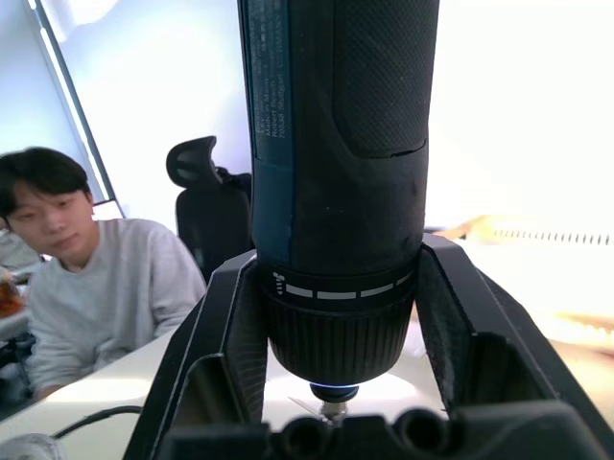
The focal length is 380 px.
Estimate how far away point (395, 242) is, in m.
0.073
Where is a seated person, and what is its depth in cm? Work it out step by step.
Location: (78, 278)
Endpoints: (34, 274), (185, 247)
Span in pixels = √((185 − 34)² + (274 − 247)²) = 153 px
True span ≈ 36.0 cm
Depth = focal length × true span / span in pixels = 380 × 36.0 / 153 = 89.4 cm
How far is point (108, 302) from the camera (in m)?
0.875
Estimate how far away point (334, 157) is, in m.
0.064
